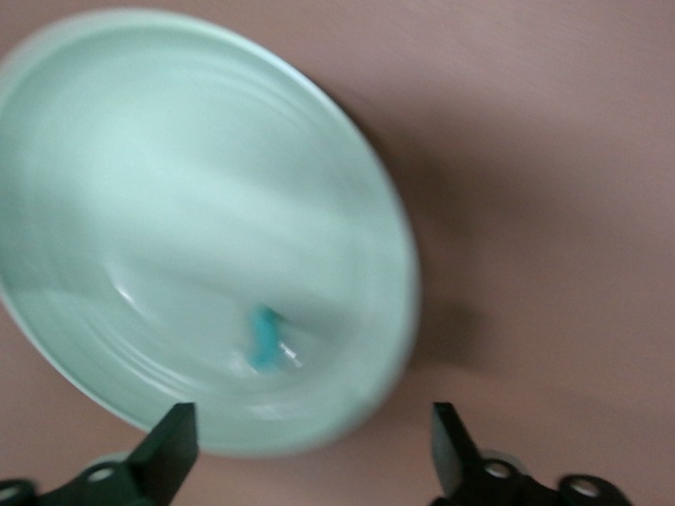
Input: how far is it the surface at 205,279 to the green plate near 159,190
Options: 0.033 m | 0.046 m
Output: 0.046 m
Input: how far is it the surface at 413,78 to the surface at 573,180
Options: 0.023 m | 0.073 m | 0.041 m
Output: 0.073 m
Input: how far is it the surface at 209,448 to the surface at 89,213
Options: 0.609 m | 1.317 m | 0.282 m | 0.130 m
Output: 0.130 m
